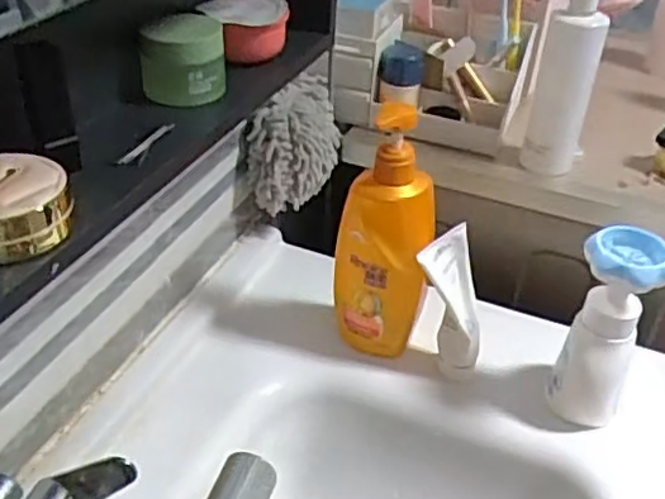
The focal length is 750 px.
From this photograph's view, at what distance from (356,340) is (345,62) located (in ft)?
1.061

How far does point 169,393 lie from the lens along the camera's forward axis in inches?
27.98

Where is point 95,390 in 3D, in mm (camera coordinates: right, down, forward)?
(-214, 128, 671)

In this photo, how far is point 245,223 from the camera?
2.868ft

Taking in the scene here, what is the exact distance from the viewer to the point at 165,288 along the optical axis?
0.744 metres

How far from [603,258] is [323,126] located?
1.149 feet

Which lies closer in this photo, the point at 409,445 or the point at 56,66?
the point at 56,66

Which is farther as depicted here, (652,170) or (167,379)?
(652,170)

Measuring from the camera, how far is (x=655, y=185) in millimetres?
847

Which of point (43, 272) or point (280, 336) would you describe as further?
point (280, 336)

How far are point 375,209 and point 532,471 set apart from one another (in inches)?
11.30

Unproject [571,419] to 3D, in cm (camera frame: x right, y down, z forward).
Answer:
(22.9, 16.3, 71.7)

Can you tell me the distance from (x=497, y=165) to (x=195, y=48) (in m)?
0.439

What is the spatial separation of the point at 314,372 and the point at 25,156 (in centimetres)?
40.6

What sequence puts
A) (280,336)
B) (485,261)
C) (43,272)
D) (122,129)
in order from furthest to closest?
1. (485,261)
2. (280,336)
3. (122,129)
4. (43,272)

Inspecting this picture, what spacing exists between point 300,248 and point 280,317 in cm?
10.5

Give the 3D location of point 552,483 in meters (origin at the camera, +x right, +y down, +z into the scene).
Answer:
(0.204, 0.216, 0.693)

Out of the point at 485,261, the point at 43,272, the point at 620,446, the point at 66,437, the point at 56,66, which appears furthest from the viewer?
the point at 485,261

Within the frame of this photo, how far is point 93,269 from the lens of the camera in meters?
0.617

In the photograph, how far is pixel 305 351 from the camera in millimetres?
809

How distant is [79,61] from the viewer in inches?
20.94

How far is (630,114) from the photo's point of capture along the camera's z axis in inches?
39.32

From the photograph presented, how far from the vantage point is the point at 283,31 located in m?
0.620
